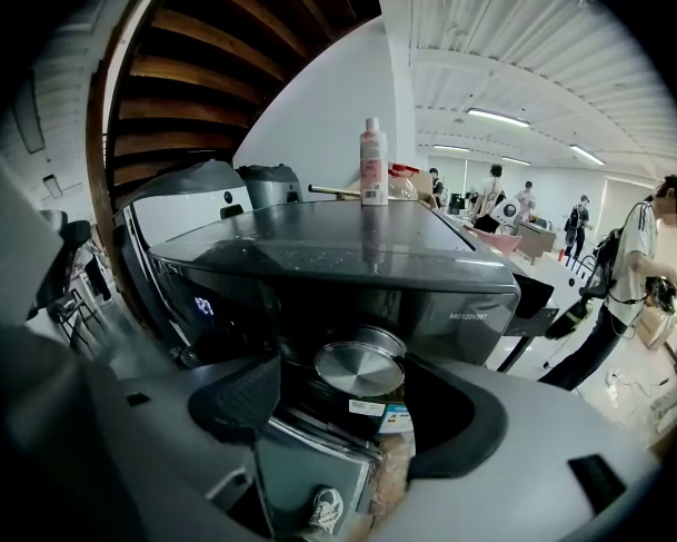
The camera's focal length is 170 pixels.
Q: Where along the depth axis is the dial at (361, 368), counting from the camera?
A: The distance from the camera to the dial at (361, 368) comes out to 10.1 cm.
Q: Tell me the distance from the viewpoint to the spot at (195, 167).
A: In camera coordinates, the spot at (195, 167) has a depth of 45.7 cm.
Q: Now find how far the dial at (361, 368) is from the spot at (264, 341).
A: The straight-line distance between the spot at (264, 341) and the dial at (361, 368) is 9.5 cm.
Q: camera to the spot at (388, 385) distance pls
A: Relative to the camera, the spot at (388, 385) sits at a depth of 10.3 cm.
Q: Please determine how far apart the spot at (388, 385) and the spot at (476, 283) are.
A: Measured in 3D, the distance from the spot at (388, 385) to the spot at (476, 283) is 8.9 cm.
